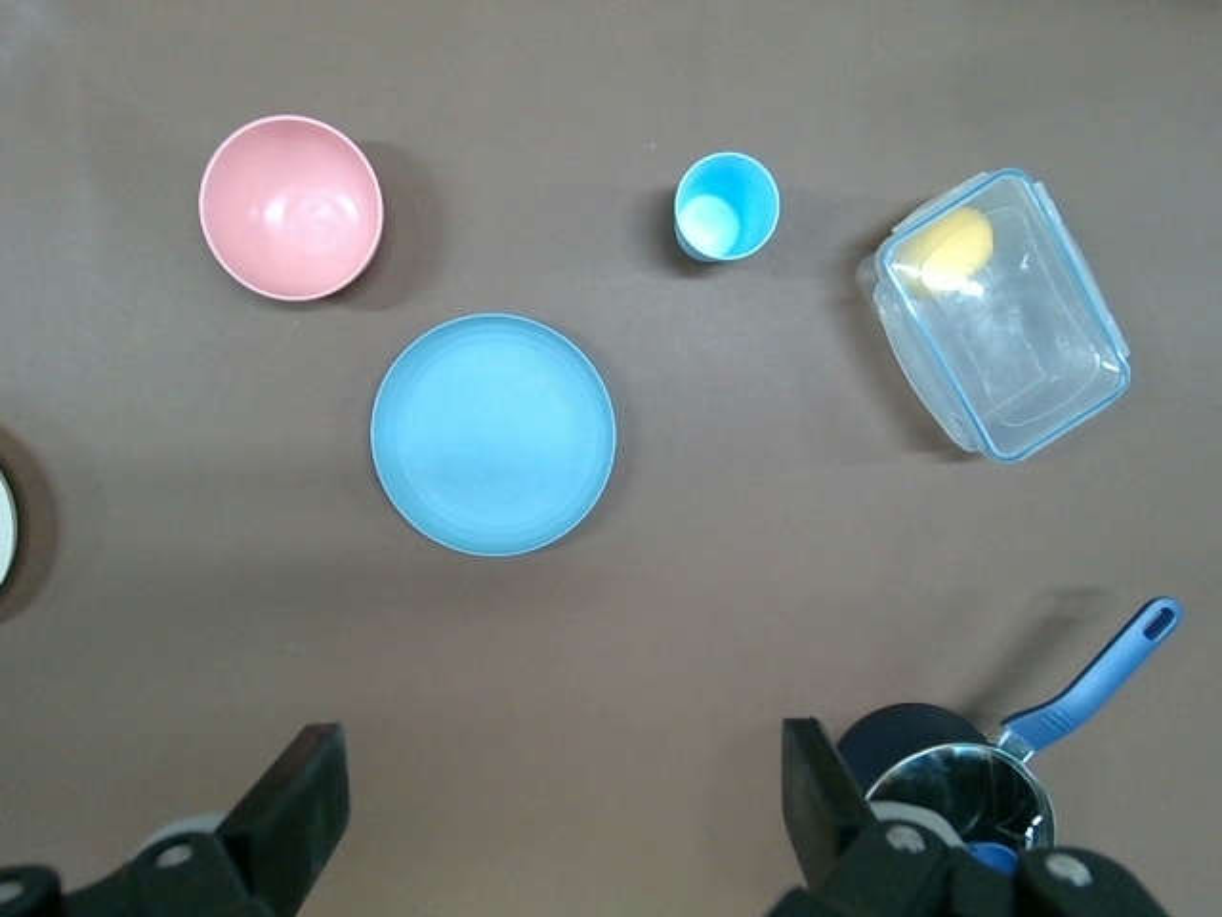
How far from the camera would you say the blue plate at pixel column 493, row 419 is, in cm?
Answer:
63 cm
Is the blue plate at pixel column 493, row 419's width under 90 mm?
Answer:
nope
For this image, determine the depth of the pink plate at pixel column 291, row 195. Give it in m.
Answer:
0.58 m
